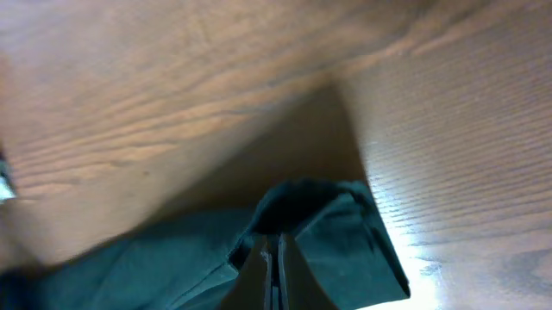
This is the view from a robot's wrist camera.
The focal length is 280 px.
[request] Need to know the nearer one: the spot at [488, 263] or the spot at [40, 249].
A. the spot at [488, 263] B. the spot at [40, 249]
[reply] A
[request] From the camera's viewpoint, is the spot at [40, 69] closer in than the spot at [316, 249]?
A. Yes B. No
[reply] B
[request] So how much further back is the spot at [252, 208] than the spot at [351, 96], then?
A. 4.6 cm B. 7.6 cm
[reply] A
